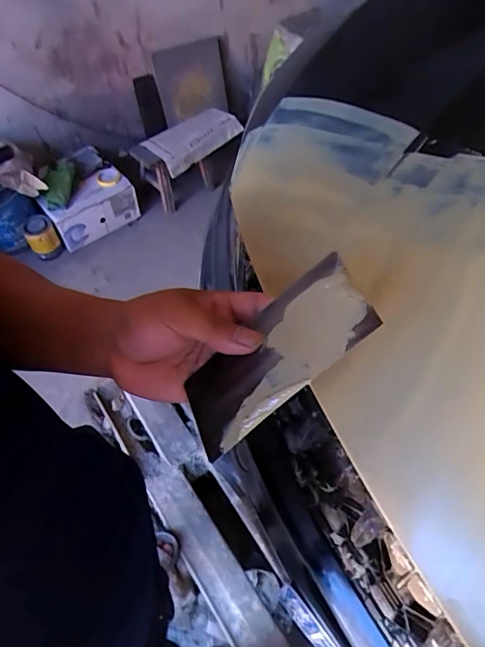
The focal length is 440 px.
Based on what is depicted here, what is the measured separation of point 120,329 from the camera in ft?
0.981

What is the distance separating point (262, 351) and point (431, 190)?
0.814ft

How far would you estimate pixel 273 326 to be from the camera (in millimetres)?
290

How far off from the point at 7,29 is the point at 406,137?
4.908 feet

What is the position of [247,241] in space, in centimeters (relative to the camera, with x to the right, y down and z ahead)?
(0.5, -8.7, 47.3)

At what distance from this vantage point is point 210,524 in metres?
1.187

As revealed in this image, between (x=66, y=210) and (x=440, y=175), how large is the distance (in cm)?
146.5

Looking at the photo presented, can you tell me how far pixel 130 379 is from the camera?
0.312m

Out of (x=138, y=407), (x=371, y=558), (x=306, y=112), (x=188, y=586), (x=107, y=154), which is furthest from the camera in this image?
(x=107, y=154)

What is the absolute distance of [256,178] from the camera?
1.651ft

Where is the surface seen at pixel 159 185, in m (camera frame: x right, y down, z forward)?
(-0.325, -0.536, 1.727)

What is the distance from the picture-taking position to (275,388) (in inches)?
10.20

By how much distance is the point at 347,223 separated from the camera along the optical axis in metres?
0.434

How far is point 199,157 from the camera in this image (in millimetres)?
1640

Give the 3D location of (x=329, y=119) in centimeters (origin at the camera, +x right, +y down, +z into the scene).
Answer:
(9.7, -22.8, 49.6)

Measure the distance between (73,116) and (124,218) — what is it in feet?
1.364

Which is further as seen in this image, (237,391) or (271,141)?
(271,141)

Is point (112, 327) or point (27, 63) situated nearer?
point (112, 327)

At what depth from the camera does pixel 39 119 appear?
159.6cm

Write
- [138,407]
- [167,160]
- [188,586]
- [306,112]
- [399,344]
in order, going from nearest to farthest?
[399,344] < [306,112] < [188,586] < [138,407] < [167,160]

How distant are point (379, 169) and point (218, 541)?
104.6 cm

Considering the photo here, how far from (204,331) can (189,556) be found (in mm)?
1066
